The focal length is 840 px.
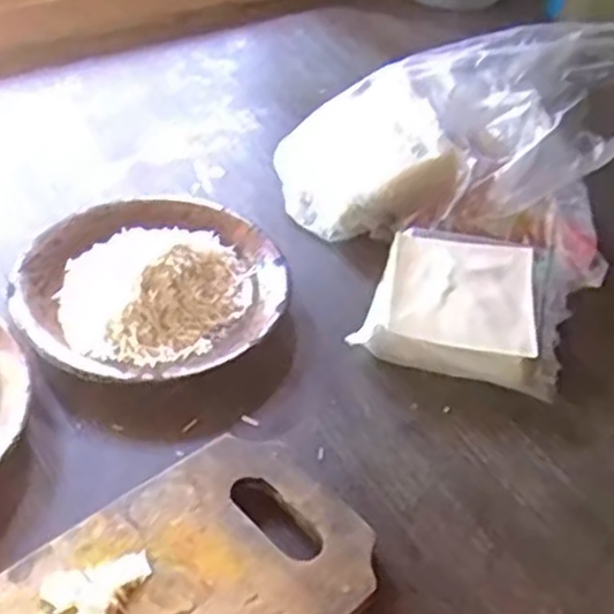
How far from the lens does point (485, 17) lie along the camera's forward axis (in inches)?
40.53

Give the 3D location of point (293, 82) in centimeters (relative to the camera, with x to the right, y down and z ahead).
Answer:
(-1.4, -23.6, 88.5)

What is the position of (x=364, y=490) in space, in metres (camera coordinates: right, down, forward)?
(0.035, 0.110, 0.500)

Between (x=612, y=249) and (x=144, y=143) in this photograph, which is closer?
(x=612, y=249)

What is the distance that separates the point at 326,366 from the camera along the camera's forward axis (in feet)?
1.88

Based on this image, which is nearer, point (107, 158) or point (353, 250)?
point (353, 250)

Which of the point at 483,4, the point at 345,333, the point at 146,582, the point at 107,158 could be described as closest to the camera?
the point at 146,582

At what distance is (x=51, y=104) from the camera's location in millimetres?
796

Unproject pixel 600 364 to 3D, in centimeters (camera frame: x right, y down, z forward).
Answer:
(21.2, 4.2, 59.9)

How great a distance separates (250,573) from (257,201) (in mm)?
357

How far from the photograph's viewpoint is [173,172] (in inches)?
28.89

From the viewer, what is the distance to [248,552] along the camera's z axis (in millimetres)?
446

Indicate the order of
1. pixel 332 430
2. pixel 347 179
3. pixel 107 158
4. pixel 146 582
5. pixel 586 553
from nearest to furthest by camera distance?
1. pixel 146 582
2. pixel 586 553
3. pixel 332 430
4. pixel 347 179
5. pixel 107 158

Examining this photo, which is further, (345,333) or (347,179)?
(347,179)

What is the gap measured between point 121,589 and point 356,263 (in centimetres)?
33.6

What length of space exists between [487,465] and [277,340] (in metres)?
0.16

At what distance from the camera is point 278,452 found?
49.5 centimetres

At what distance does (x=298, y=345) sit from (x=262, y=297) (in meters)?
0.04

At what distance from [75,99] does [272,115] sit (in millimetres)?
189

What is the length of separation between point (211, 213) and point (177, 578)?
1.014ft

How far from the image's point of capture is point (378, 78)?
69.5 cm

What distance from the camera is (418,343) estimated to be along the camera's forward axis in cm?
55.0

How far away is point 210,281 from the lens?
0.59 m
